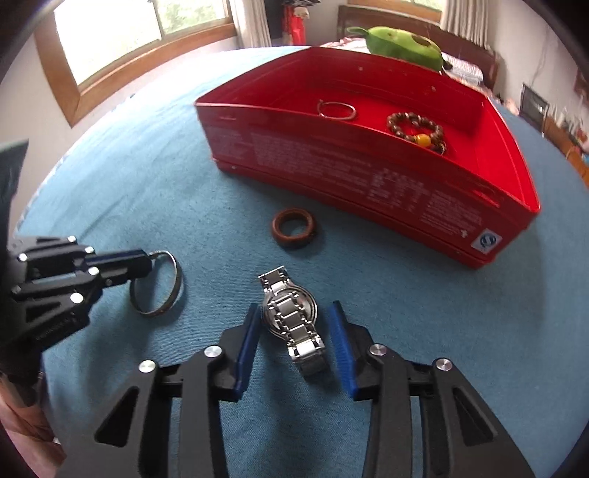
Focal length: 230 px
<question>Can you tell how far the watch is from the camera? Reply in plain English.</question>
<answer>Looking through the camera, the watch is about 10.9 centimetres away.</answer>
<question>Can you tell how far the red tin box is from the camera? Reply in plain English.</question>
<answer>Looking through the camera, the red tin box is about 9.1 centimetres away.</answer>
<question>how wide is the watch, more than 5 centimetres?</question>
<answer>no</answer>
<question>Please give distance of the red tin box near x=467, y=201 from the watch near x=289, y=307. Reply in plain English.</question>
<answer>The direct distance between the red tin box near x=467, y=201 and the watch near x=289, y=307 works out to 10.9 centimetres.</answer>
